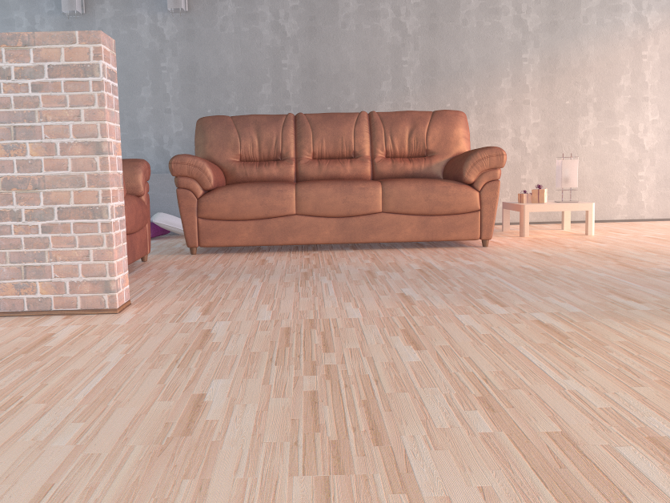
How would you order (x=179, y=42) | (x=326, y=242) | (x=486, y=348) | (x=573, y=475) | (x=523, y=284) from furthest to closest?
(x=179, y=42)
(x=326, y=242)
(x=523, y=284)
(x=486, y=348)
(x=573, y=475)

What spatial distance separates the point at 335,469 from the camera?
1254mm

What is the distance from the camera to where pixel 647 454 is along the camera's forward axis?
51.3 inches

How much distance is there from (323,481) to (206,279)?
7.98 ft

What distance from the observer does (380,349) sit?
82.2 inches

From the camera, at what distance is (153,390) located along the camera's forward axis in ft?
5.68

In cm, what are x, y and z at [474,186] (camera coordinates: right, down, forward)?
(90, -42, 464)

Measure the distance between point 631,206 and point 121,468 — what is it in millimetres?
6070

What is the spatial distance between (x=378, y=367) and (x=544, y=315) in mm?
887

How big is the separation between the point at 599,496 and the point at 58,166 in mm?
2202

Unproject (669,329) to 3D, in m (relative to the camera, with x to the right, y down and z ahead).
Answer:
(1.06, 0.25, 2.28)

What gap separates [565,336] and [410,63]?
4446mm

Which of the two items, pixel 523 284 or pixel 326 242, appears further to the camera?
pixel 326 242

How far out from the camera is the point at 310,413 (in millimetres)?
1547

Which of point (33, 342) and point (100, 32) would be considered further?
point (100, 32)

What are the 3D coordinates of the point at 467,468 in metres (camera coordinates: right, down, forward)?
(0.23, 0.38, 1.25)

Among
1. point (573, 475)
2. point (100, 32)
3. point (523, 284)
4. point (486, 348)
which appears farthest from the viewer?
point (523, 284)

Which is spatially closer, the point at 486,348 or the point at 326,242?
the point at 486,348

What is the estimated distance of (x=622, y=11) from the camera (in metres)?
6.27

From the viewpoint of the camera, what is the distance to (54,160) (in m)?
2.63

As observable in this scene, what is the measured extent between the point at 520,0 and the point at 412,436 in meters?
5.63

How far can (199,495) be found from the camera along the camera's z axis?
1.16m

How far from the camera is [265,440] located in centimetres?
139
